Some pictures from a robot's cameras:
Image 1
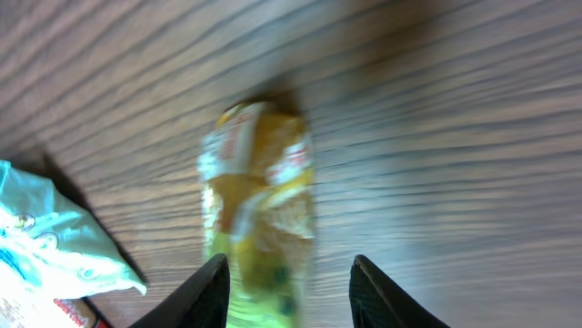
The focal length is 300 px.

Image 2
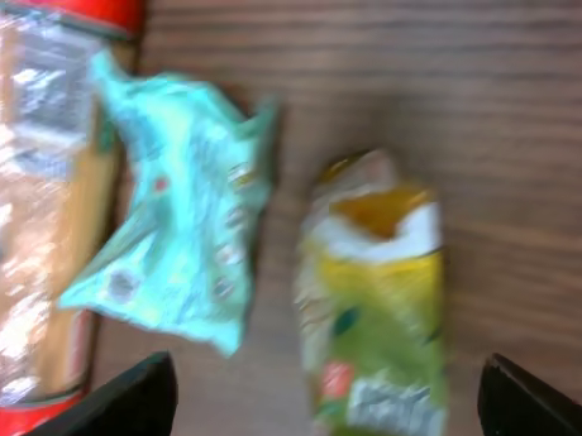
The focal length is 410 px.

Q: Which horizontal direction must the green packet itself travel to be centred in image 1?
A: right
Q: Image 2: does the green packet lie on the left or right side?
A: left
